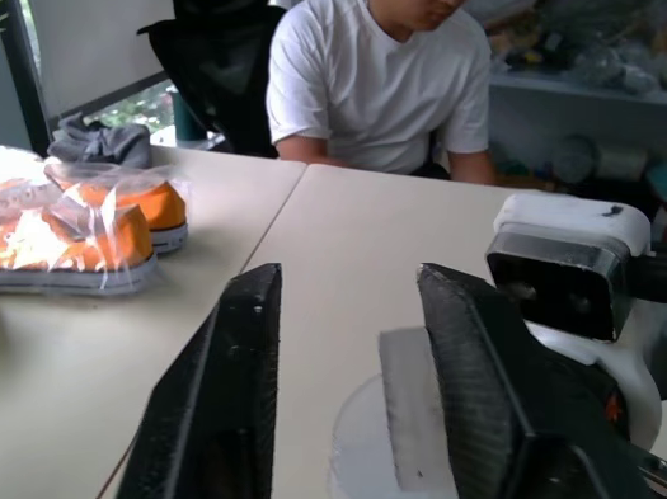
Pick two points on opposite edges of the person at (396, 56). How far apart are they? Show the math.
Real size ≈ 44.8 cm
Endpoints: (271, 52), (489, 60)
Size in the image = √((489 − 271)² + (60 − 52)²) = 218 px
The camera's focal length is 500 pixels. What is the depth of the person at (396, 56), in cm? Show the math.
Distance from the camera = focal length × real size ÷ size in the image = 500 × 44.8 ÷ 218 = 102.8 cm
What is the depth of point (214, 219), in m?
0.601
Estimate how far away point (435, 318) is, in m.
0.097
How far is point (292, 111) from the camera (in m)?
0.937
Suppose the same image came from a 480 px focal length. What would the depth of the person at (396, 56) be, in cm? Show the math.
Distance from the camera = focal length × real size ÷ size in the image = 480 × 44.8 ÷ 218 = 98.6 cm
